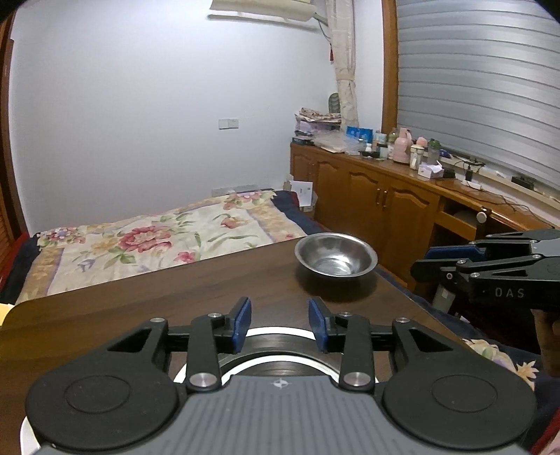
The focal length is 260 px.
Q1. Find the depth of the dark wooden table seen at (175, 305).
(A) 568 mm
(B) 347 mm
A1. B

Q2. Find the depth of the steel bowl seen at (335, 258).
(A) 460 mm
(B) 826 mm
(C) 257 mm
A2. A

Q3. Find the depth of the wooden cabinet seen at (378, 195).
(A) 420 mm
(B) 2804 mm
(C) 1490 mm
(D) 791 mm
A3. C

